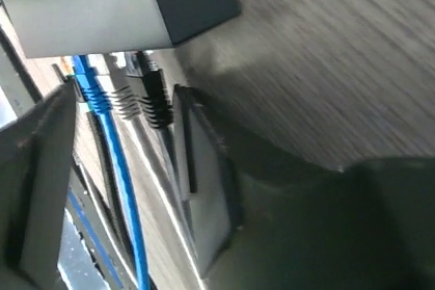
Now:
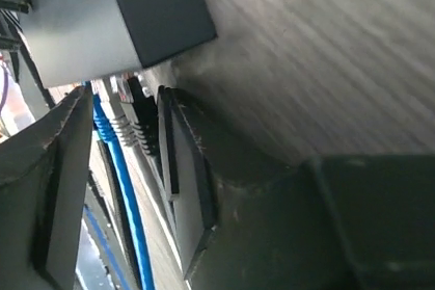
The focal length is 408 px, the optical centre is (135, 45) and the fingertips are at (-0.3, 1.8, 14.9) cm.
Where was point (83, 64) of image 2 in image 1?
[85, 38]
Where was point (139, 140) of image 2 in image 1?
[144, 113]
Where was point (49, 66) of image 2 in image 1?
[35, 36]
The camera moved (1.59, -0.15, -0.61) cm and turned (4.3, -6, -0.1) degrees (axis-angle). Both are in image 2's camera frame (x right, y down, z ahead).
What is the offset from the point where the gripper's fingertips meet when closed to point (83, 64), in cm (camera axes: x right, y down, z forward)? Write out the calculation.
Match in image 1: (85, 38)
Lens distortion: small
With the camera's turn undone = (85, 38) rotated by (-4.3, 6, 0.1) degrees = (128, 69)
Parallax in x = 128 - 83 = 45 px
Pixels from centre = 128 - 135 = -7 px
Depth = (focal length * move right - pixels from centre * move ahead) / parallax = (408 * 1.59 - (-7) * (-0.61)) / 45 = (648.72 - 4.27) / 45 = 644.45 / 45 = 14.3 cm
Right of the camera = (x - centre x) * depth / focal length = (83 - 135) * 14.3 / 408 = -1.8 cm
Down from the camera = (y - centre y) * depth / focal length = (64 - 45) * 14.3 / 408 = 0.7 cm
Offset = (right, down, depth) - fingertips = (-1.8, 0.7, 14.3) - (-0.3, 1.8, 14.9) = (-1.5, -1.1, -0.6) cm
Between the fingers? maybe
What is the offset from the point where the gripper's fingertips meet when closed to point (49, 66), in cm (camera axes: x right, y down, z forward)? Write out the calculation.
Match in image 1: (35, 36)
Lens distortion: small
With the camera's turn undone = (35, 36) rotated by (-4.3, 6, 0.1) degrees = (79, 66)
Parallax in x = 79 - 49 = 30 px
Pixels from centre = 79 - 135 = -56 px
Depth = (focal length * move right - pixels from centre * move ahead) / parallax = (408 * 1.59 - (-56) * (-0.61)) / 30 = (648.72 - 34.16) / 30 = 614.56 / 30 = 20.5 cm
Right of the camera = (x - centre x) * depth / focal length = (49 - 135) * 20.5 / 408 = -4.3 cm
Down from the camera = (y - centre y) * depth / focal length = (66 - 45) * 20.5 / 408 = 1.1 cm
Offset = (right, down, depth) - fingertips = (-4.3, 1.1, 20.5) - (-0.3, 1.8, 14.9) = (-4.0, -0.7, 5.6) cm
Between the fingers? no
